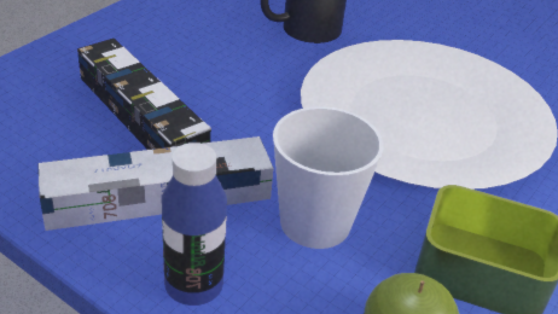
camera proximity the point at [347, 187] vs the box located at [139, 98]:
The point at [347, 187]
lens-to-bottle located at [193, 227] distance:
493 millimeters
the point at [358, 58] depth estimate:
819 millimeters
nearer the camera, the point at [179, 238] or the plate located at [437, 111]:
The point at [179, 238]
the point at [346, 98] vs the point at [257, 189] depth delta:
135 millimeters
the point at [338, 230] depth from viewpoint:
591 millimeters
